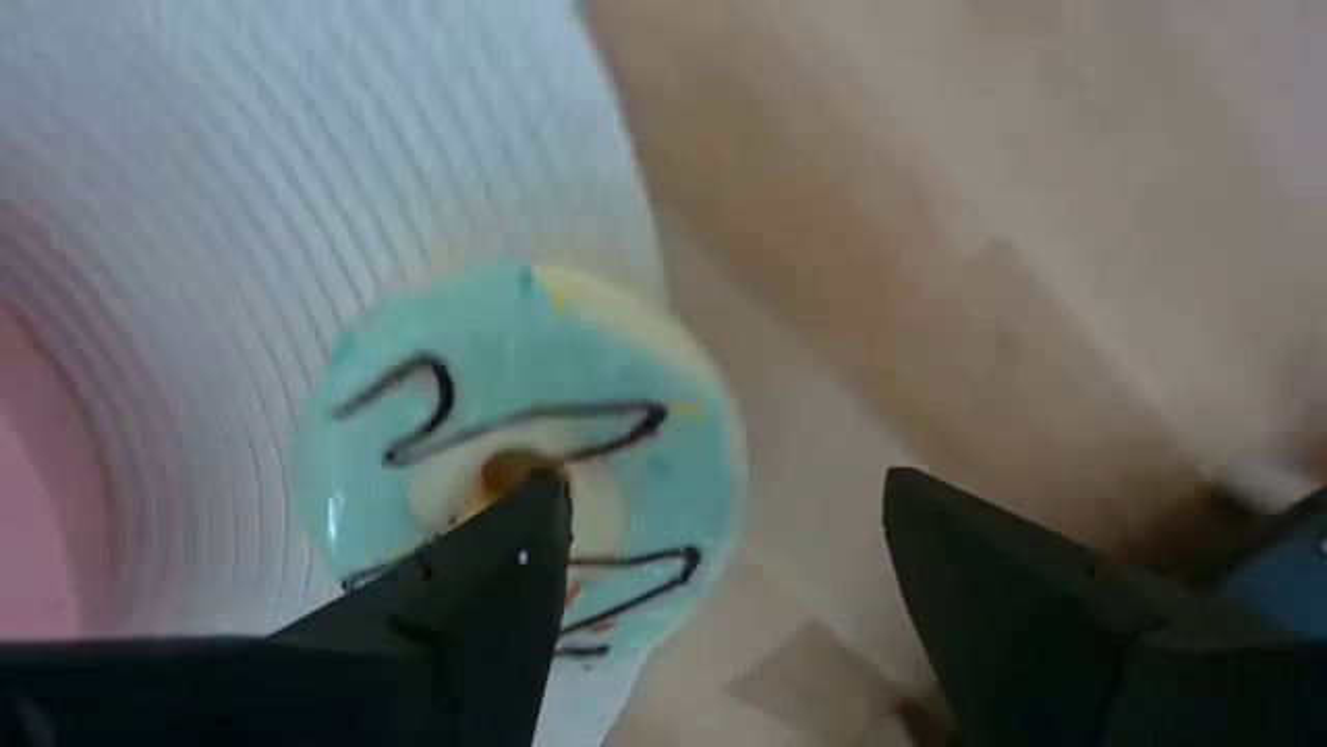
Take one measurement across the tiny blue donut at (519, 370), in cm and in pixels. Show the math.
Actual size ≈ 7.9 cm
Opposite edges: (320, 382), (741, 517)
Apparent size = sqrt((741 - 320)^2 + (517 - 382)^2) = 442 px
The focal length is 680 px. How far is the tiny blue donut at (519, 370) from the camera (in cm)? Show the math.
Depth = focal length * actual size / apparent size = 680 * 7.9 / 442 = 12.2 cm
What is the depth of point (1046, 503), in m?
0.151
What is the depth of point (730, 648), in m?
0.166
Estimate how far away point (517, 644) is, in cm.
7.9
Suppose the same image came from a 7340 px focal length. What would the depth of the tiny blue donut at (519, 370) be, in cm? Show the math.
Depth = focal length * actual size / apparent size = 7340 * 7.9 / 442 = 131.2 cm
